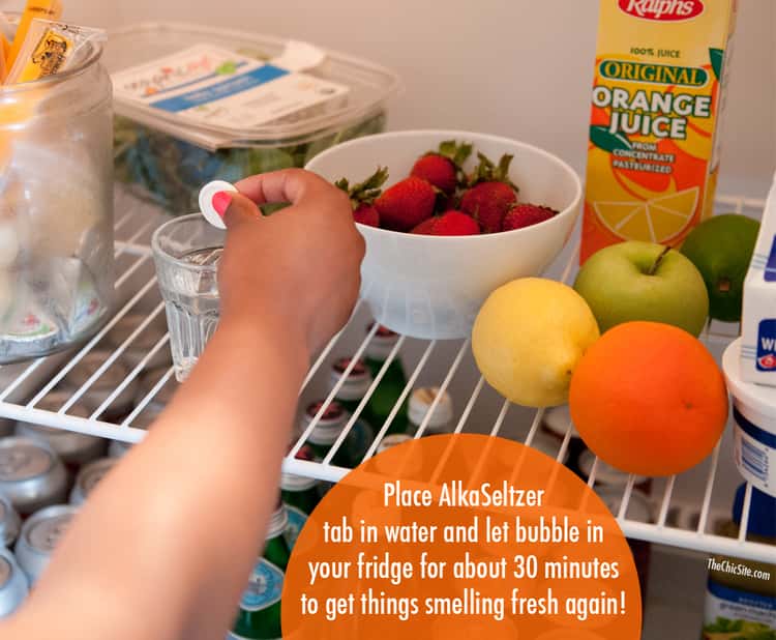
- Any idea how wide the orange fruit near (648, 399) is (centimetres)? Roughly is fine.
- Looks like 8 centimetres.
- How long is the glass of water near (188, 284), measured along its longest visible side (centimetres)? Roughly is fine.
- I make the glass of water near (188, 284) about 9 centimetres.
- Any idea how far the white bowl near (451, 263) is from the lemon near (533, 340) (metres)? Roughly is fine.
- About 0.08 metres apart.
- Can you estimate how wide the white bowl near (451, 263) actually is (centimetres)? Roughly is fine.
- I'd estimate 13 centimetres.
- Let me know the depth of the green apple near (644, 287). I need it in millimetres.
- I'd estimate 899 millimetres.
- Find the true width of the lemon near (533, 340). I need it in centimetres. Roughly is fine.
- I'd say 6 centimetres.
